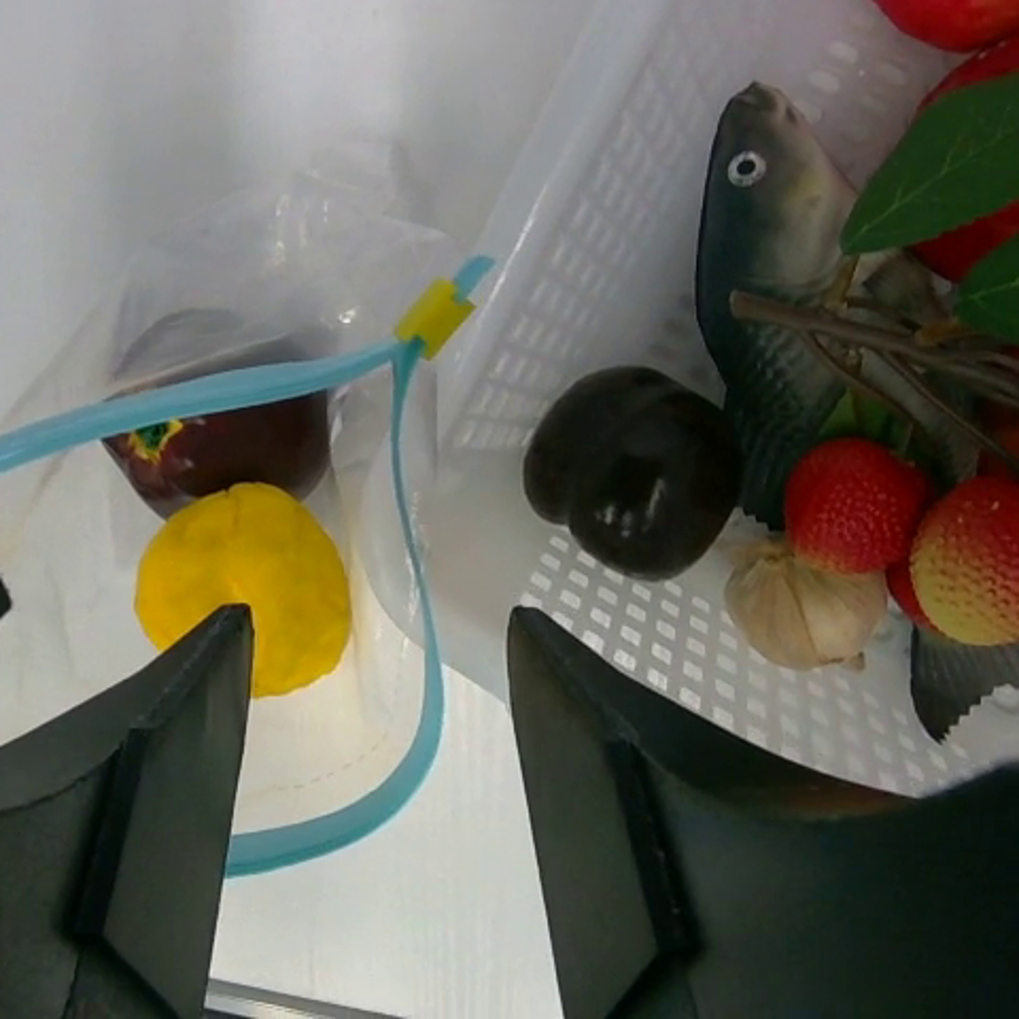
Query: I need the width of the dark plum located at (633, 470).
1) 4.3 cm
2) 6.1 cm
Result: 2
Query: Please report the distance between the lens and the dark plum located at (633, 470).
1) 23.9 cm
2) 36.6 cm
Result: 1
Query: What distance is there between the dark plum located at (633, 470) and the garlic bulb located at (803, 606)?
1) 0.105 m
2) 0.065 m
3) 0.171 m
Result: 2
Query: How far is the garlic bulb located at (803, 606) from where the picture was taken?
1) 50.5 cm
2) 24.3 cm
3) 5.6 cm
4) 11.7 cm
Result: 2
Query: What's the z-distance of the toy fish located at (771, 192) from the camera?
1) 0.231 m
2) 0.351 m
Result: 1
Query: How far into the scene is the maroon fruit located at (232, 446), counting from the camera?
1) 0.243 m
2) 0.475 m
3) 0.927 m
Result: 1
